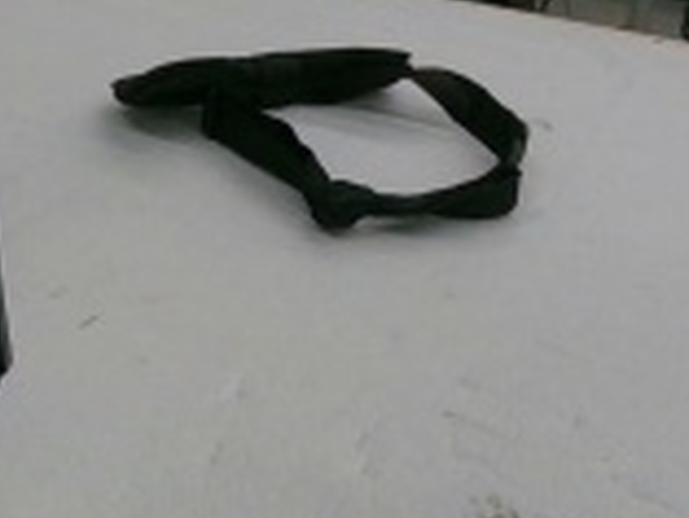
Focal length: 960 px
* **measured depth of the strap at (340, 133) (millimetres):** 312
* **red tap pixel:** not in the image
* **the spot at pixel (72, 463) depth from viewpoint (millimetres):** 184
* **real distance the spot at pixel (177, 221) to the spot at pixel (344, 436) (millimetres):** 92
